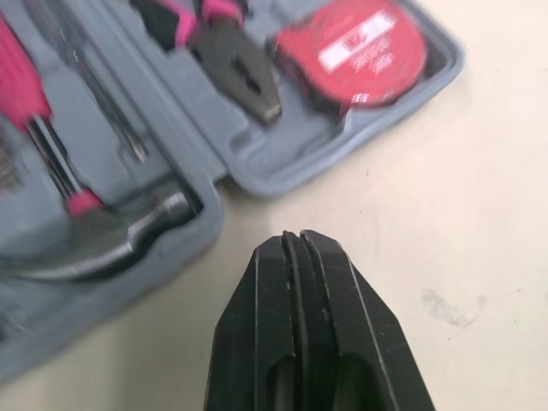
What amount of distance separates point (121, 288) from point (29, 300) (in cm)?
4.0

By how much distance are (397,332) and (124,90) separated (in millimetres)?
139

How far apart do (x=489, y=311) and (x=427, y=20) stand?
126 mm

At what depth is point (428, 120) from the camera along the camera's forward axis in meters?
0.15

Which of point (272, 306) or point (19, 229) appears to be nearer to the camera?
point (272, 306)

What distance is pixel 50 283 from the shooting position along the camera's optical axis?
123mm

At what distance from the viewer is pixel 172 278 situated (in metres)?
0.13

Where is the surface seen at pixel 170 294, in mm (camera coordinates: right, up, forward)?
(-40, -34, 127)

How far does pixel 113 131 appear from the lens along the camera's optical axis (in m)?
0.14

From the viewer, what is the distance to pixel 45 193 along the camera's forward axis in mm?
131

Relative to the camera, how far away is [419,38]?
0.14 m

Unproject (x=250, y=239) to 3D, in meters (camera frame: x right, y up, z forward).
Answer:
(-0.010, -0.014, 0.135)

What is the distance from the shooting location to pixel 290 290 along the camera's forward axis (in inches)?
2.66

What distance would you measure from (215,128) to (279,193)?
0.04 m

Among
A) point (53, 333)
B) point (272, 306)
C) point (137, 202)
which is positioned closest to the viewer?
point (272, 306)

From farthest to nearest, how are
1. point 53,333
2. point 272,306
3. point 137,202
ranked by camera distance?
point 137,202 → point 53,333 → point 272,306

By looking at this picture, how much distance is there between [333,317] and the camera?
60mm

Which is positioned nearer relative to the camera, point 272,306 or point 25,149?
point 272,306

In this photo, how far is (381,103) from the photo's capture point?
139mm

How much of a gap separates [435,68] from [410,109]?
22 millimetres

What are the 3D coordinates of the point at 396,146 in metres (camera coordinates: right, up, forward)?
(0.053, 0.026, 0.149)
